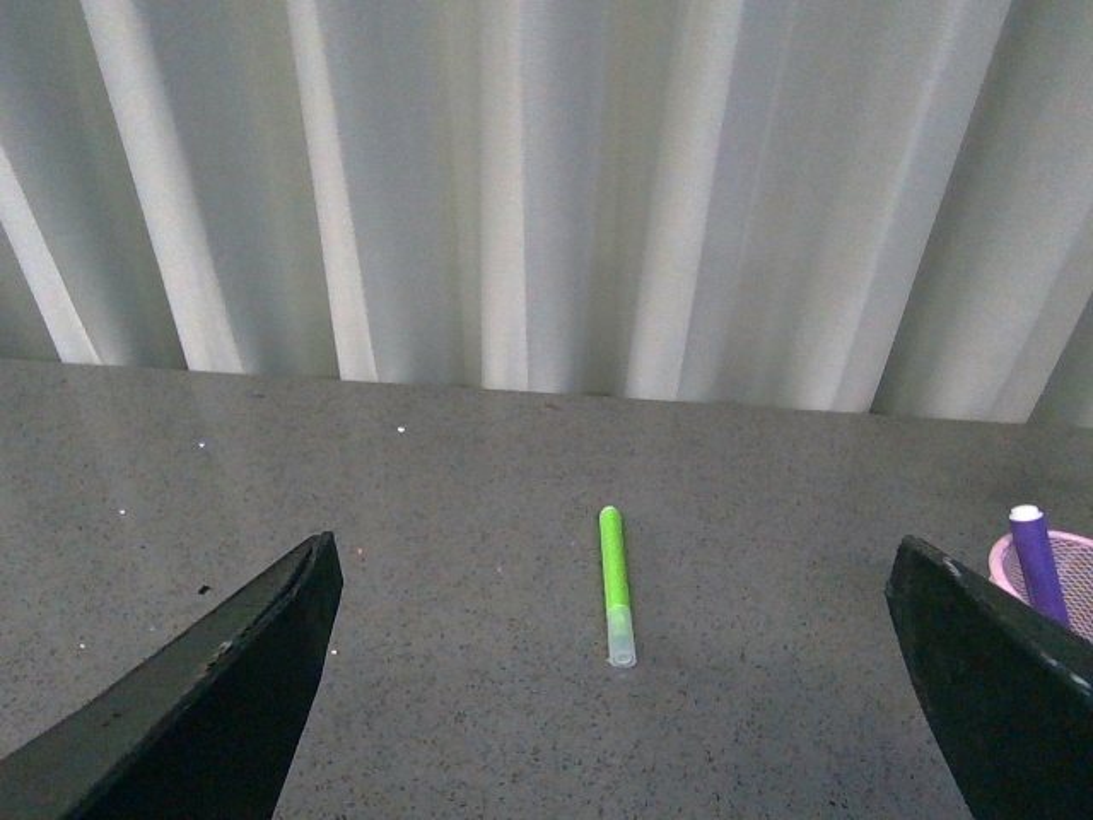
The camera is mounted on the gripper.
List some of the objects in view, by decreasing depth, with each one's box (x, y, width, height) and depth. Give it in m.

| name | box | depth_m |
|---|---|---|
| green marker | [599, 506, 38, 162] | 0.450 |
| pink mesh basket | [989, 530, 104, 111] | 0.381 |
| purple marker | [1009, 504, 62, 125] | 0.359 |

